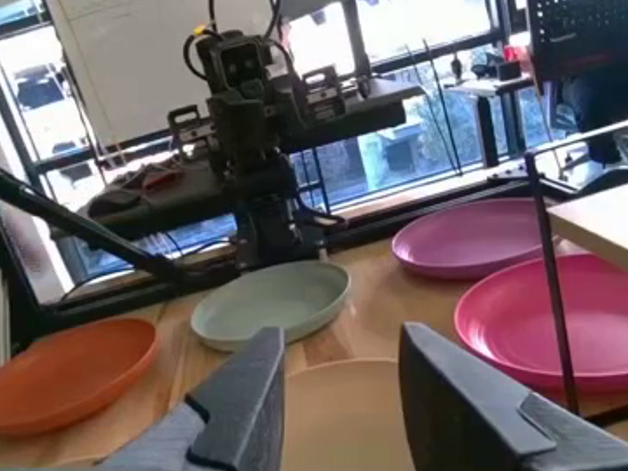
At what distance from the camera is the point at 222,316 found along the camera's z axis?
2.155ft

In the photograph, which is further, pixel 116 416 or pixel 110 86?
pixel 110 86

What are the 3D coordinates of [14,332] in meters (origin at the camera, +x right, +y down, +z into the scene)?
(-0.404, 0.131, 0.740)

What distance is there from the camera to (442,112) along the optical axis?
10.358 feet

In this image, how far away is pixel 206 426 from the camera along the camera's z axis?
0.213 ft

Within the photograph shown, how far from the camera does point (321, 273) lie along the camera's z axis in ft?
2.235

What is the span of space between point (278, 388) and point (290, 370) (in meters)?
0.441

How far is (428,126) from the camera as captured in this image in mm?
3190

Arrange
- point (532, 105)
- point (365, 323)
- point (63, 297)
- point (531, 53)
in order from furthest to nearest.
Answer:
point (532, 105)
point (531, 53)
point (63, 297)
point (365, 323)

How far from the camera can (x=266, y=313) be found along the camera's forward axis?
2.120ft

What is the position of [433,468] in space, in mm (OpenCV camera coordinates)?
(18, 35, 84)

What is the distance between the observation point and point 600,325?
0.461 metres

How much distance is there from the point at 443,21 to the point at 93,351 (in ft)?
10.842

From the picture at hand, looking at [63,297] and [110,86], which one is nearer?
[63,297]

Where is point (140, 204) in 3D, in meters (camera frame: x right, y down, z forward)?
(-0.351, -0.061, 1.130)

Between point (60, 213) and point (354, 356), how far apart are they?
459 mm

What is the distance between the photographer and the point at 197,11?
3004mm

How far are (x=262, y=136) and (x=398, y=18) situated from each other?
314.3cm

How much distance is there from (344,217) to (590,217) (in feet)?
1.847

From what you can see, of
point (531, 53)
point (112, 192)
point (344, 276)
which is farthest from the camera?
point (531, 53)

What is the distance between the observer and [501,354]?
0.453 m

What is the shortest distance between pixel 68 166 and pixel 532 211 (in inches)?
128.43

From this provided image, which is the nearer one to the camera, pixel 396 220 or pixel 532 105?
pixel 396 220
